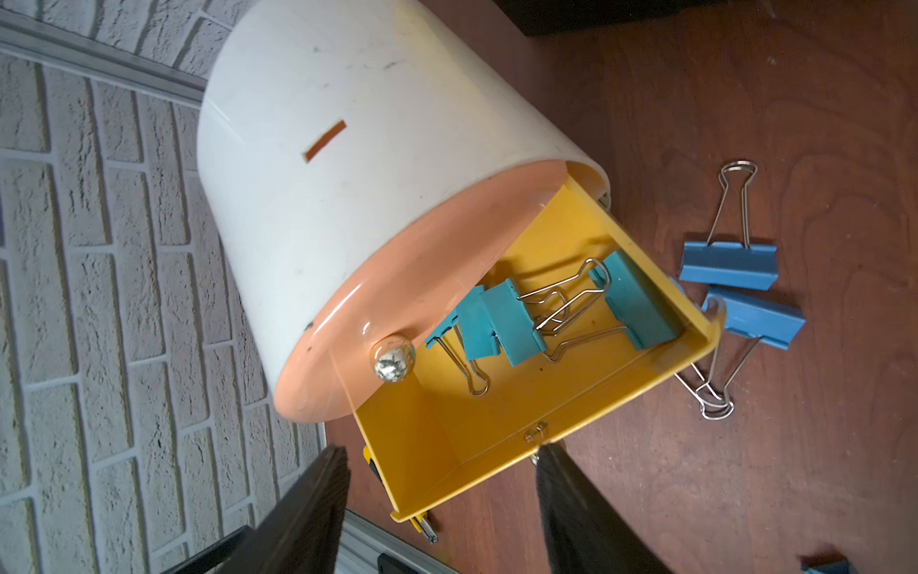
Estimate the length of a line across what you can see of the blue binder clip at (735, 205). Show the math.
Physical size ≈ 8.6 cm
Opposite edges: (727, 285), (741, 159)
Size in the image = √((741 - 727)² + (285 - 159)²) = 127 px
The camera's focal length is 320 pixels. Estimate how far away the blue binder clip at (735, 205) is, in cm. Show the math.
Depth = focal length · physical size / size in the image = 320 · 8.6 / 127 = 21.7 cm
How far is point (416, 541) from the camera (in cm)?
46.5
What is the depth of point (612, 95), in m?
0.280
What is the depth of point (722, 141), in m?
0.240
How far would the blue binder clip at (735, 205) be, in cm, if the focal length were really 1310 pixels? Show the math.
Depth = focal length · physical size / size in the image = 1310 · 8.6 / 127 = 88.7 cm
